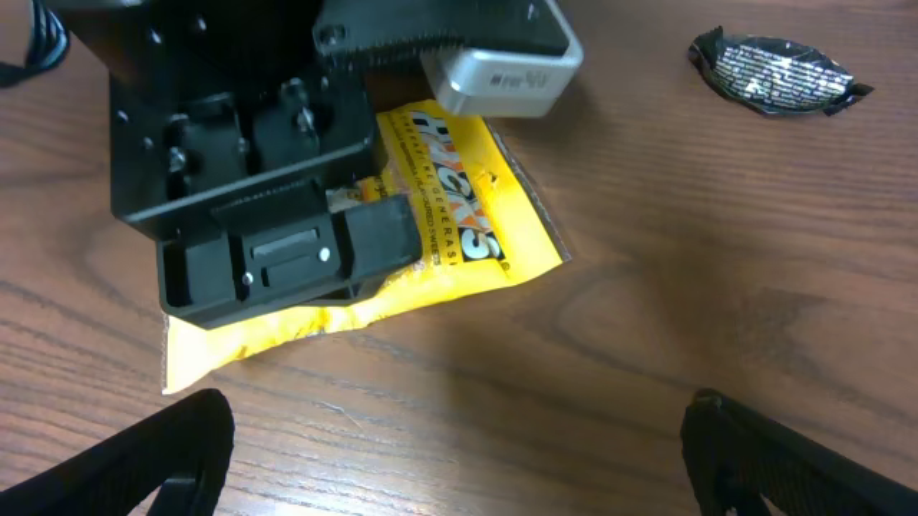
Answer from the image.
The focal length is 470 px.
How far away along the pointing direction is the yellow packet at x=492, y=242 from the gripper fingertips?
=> ~4.2 inches
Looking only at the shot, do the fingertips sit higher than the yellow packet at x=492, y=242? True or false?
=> false
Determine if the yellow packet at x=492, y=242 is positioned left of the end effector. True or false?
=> false
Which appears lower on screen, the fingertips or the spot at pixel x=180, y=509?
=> the spot at pixel x=180, y=509
